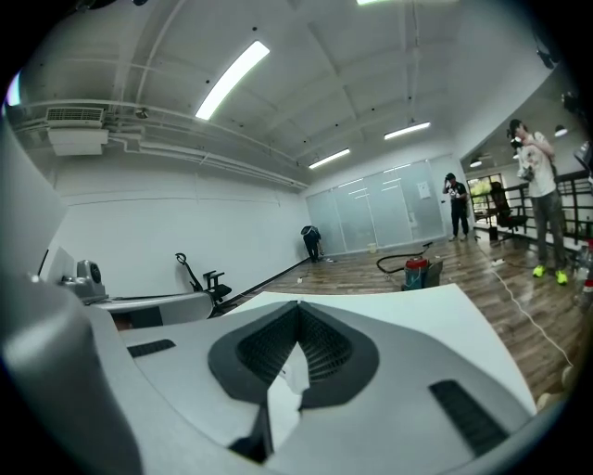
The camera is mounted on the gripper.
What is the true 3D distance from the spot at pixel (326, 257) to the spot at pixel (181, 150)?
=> approx 4.49 m
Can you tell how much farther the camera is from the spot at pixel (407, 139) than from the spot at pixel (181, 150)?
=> The spot at pixel (407, 139) is farther by 1.45 m.
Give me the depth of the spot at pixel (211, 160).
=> 2.12 m from the camera.
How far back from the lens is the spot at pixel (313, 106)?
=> It's about 2.40 m away.
